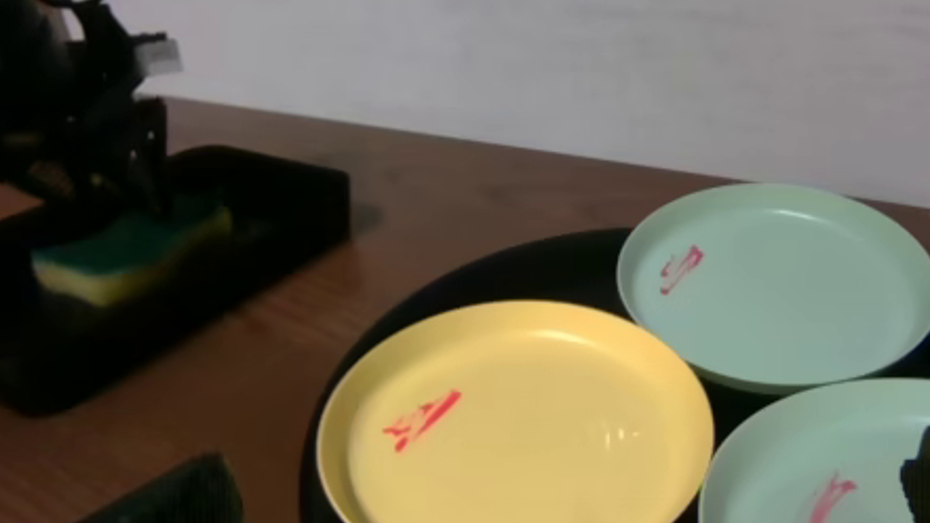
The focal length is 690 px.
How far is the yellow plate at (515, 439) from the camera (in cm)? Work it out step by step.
Actual size ≈ 18.3 cm
Edge pixels: (317, 448), (711, 448)
Size in the image = 711 - 317 = 394 px
Depth = focal length × actual size / size in the image = 690 × 18.3 / 394 = 32.0 cm
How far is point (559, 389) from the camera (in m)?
0.36
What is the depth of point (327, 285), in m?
0.47
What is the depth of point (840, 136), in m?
0.56
